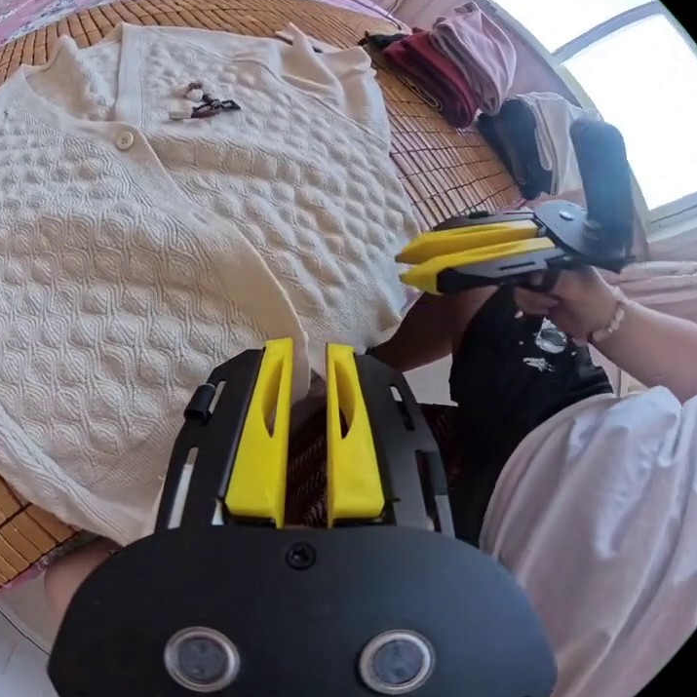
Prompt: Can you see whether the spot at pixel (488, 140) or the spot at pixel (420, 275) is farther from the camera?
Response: The spot at pixel (488, 140).

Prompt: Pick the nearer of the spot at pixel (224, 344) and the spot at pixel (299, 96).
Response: The spot at pixel (224, 344).

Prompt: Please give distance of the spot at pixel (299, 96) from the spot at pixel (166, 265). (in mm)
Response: 259 mm.

